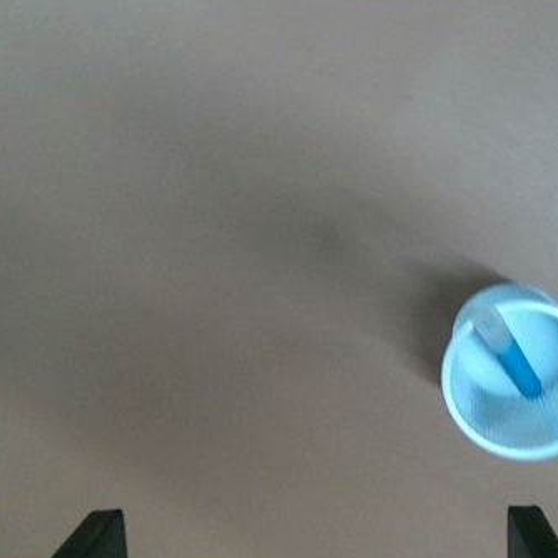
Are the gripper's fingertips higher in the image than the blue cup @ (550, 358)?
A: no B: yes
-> A
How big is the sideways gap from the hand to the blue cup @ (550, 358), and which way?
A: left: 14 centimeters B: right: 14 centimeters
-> B
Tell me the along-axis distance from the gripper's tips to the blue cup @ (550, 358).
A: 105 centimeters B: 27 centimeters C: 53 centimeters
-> B
